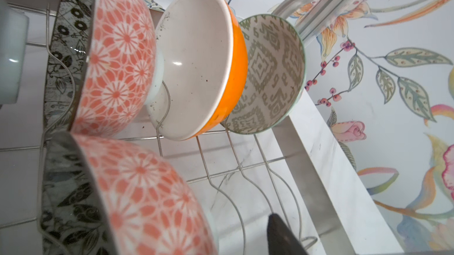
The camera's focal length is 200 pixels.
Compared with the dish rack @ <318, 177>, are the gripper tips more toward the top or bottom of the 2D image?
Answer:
bottom
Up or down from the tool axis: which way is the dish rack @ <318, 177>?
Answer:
down
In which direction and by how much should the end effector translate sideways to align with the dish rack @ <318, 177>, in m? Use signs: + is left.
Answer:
-0.104
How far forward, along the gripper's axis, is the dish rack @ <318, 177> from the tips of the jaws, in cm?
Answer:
9.7
